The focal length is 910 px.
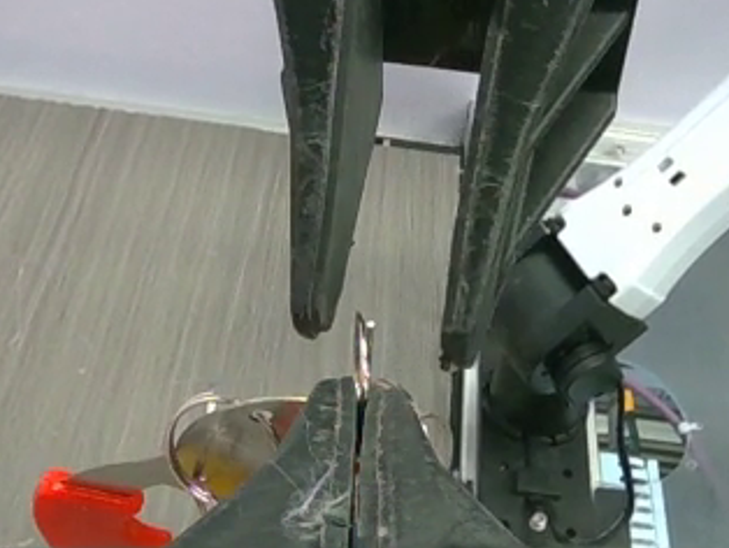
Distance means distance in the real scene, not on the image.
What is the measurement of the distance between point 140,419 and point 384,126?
1.170 feet

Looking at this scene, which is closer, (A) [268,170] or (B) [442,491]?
(B) [442,491]

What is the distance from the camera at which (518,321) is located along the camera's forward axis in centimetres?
49.4

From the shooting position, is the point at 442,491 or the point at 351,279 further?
the point at 351,279

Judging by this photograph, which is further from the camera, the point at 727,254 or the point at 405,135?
the point at 405,135

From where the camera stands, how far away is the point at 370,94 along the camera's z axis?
0.570ft

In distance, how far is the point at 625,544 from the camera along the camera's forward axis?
54.0 cm

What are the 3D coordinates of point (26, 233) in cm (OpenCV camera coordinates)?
(-24.4, -2.9, 65.7)

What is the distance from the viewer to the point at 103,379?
0.584 m

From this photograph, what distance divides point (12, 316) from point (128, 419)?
0.380 feet

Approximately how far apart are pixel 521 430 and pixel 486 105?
1.454 feet

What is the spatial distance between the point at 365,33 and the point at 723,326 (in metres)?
0.569

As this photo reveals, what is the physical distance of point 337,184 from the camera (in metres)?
0.158

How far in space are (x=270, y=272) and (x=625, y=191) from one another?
0.276 metres

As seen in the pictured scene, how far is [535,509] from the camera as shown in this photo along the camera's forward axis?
21.44 inches

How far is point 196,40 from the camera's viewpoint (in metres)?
0.772

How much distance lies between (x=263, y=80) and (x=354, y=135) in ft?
2.149

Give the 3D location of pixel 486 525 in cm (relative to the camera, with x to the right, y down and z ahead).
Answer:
(1.2, 2.5, 8.8)

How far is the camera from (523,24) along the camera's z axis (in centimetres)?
14.5

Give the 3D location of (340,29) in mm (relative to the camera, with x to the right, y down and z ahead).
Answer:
(-4, -40, 152)

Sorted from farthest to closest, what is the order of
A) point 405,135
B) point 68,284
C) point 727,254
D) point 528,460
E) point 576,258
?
point 405,135, point 727,254, point 68,284, point 528,460, point 576,258

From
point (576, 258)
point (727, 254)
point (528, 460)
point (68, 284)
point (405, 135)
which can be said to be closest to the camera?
point (576, 258)

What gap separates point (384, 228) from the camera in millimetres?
697
